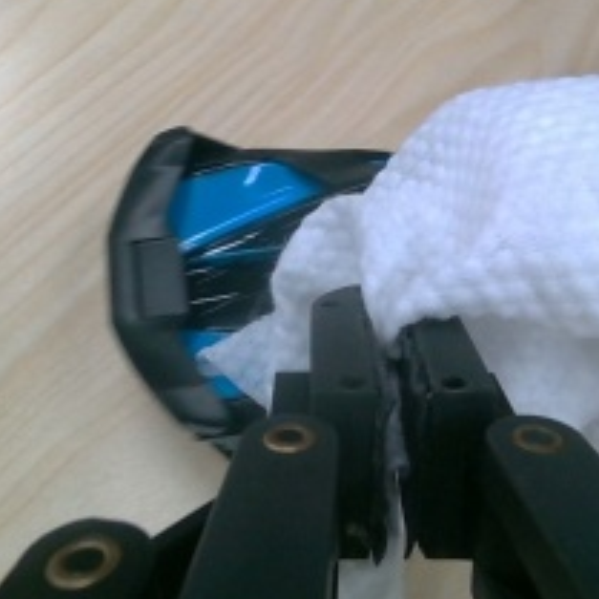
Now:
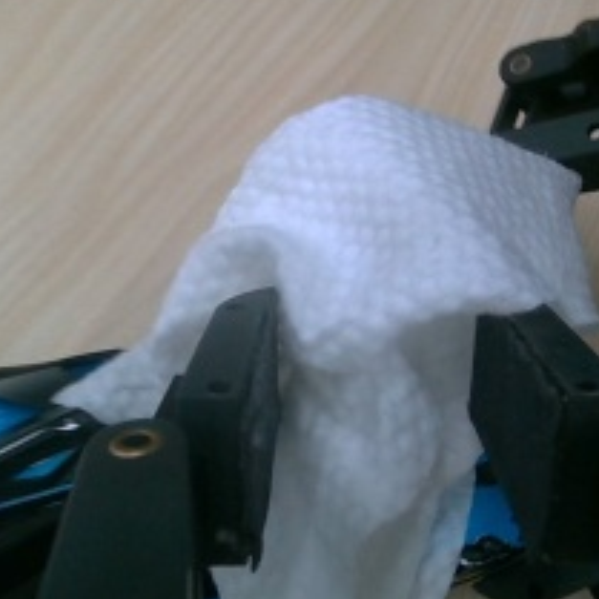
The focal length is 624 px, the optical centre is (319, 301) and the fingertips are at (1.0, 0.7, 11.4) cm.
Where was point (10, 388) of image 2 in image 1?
[306, 164]
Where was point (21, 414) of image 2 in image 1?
[315, 188]
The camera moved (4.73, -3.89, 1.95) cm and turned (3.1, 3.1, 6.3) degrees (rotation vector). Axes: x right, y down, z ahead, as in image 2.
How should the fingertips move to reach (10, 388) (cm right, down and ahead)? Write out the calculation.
Same point in image 1: (306, 164)
Lens distortion: small
Corrected for the turn = (306, 164) rotated by (-3.1, -3.1, -6.3) degrees = (259, 203)
Parallax in x = 259 - 10 = 249 px
Pixels from centre = 259 - 319 = -60 px
Depth = (focal length * move right - pixels from centre * move ahead) / parallax = (624 * 4.73 - (-60) * 1.95) / 249 = (2951.52 - (-117)) / 249 = 3068.52 / 249 = 12.3 cm
Right of the camera = (x - centre x) * depth / focal length = (10 - 319) * 12.3 / 624 = -6.1 cm
Down from the camera = (y - centre y) * depth / focal length = (388 - 301) * 12.3 / 624 = 1.7 cm
From the fingertips = (right, down, depth) - fingertips = (-6.1, 1.7, 12.3) - (1.0, 0.7, 11.4) = (-7.1, 1.0, 0.9) cm
If I closed now, would that point be between the fingertips? no
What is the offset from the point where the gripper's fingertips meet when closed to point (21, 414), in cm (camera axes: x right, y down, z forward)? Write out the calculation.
Same point in image 1: (315, 188)
Lens distortion: small
Corrected for the turn = (315, 188) rotated by (-3.1, -3.1, -6.3) degrees = (271, 225)
Parallax in x = 271 - 21 = 250 px
Pixels from centre = 271 - 319 = -48 px
Depth = (focal length * move right - pixels from centre * move ahead) / parallax = (624 * 4.73 - (-48) * 1.95) / 250 = (2951.52 - (-93.6)) / 250 = 3045.12 / 250 = 12.2 cm
Right of the camera = (x - centre x) * depth / focal length = (21 - 319) * 12.2 / 624 = -5.8 cm
Down from the camera = (y - centre y) * depth / focal length = (414 - 301) * 12.2 / 624 = 2.2 cm
From the fingertips = (right, down, depth) - fingertips = (-5.8, 2.2, 12.2) - (1.0, 0.7, 11.4) = (-6.8, 1.5, 0.8) cm
If I closed now, would that point be between the fingertips? no
